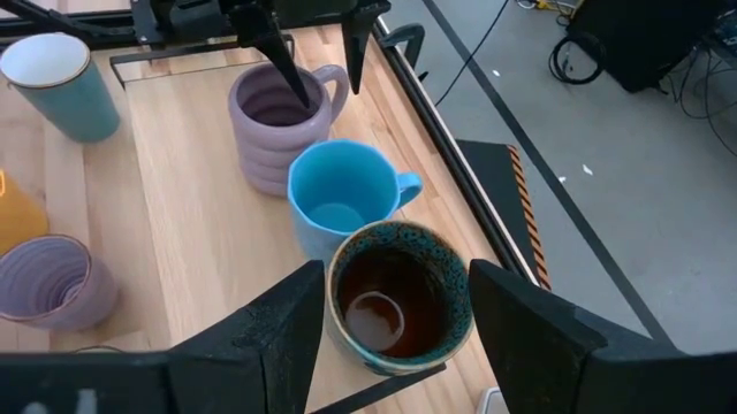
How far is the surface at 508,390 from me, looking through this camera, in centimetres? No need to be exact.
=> 8 cm
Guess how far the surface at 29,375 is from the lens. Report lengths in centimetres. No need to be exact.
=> 4 cm
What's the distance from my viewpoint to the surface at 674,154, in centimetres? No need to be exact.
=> 201 cm
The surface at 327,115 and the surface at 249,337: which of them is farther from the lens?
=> the surface at 327,115
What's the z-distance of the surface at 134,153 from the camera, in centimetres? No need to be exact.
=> 54 cm
